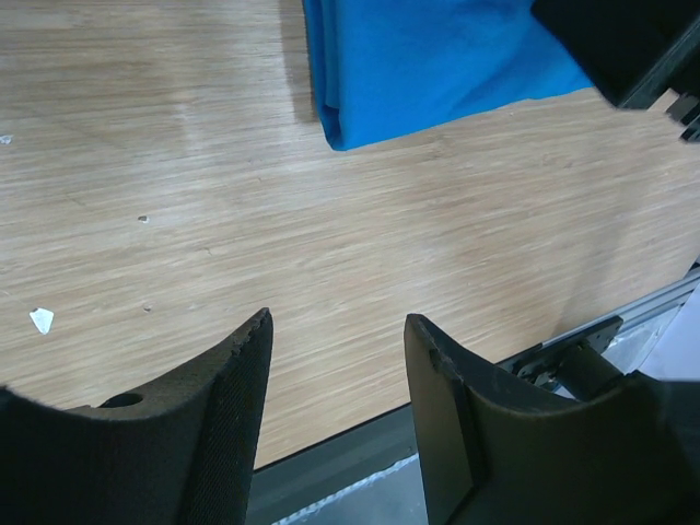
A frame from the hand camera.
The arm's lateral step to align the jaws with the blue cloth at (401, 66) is 0.03 meters to the right.
